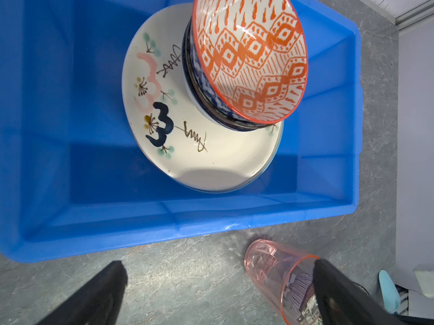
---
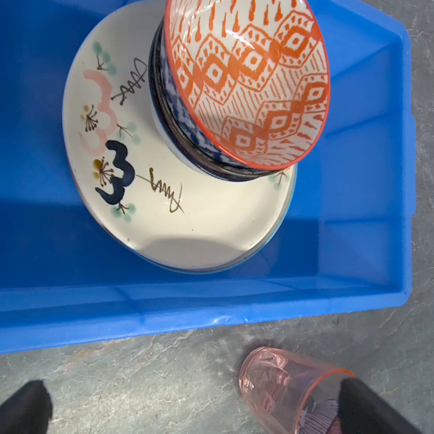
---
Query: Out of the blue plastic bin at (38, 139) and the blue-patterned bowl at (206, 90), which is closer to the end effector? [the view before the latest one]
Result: The blue-patterned bowl
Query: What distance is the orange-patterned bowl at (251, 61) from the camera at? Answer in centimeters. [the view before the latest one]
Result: 20.3 cm
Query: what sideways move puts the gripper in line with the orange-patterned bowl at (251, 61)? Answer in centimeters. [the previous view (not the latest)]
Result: 4.2 cm right
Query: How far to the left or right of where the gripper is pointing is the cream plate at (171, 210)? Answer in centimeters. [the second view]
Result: 1.0 cm left
